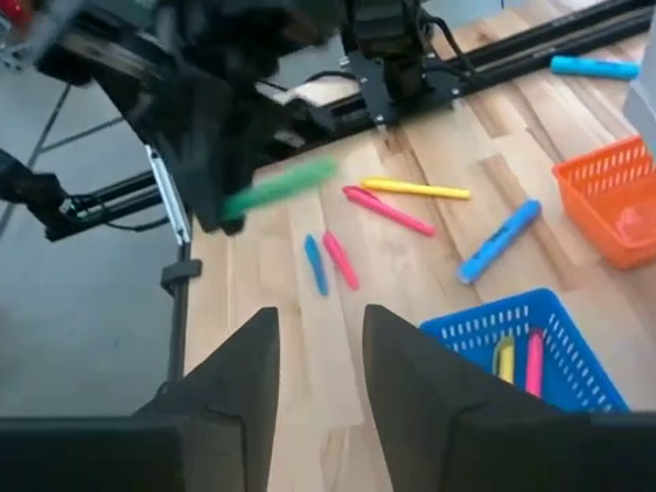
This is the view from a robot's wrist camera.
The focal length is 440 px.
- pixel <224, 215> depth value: 22 centimeters
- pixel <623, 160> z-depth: 47 centimeters
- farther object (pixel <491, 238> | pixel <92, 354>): Pixel <92, 354>
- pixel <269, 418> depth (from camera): 8 centimeters
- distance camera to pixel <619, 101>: 57 centimeters
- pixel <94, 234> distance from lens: 208 centimeters
